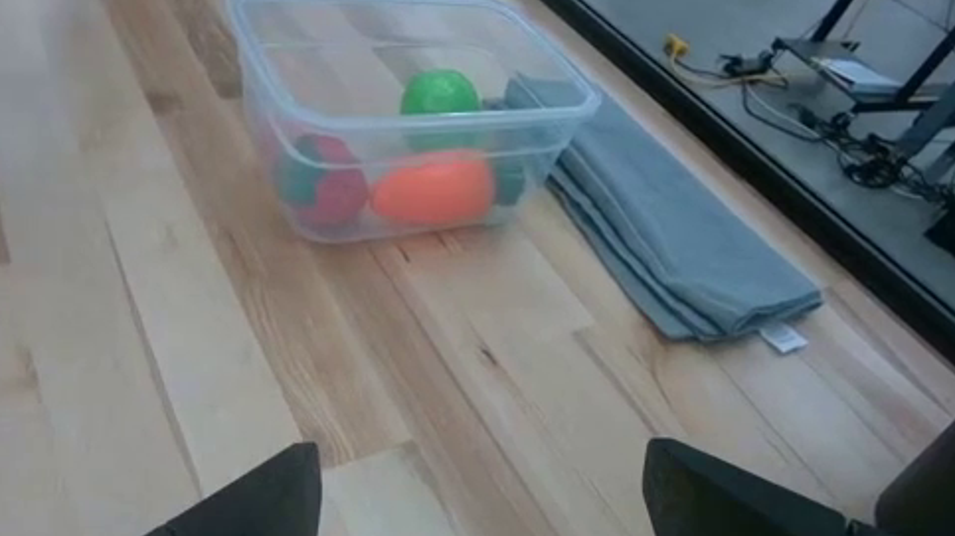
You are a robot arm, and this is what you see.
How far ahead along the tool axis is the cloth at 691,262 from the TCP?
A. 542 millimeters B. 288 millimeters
B.
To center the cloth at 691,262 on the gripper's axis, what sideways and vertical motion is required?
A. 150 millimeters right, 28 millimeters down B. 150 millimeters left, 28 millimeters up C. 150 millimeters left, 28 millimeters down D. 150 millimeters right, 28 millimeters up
A.
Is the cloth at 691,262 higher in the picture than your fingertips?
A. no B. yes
B.
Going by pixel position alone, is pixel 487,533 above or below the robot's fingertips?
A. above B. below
B.
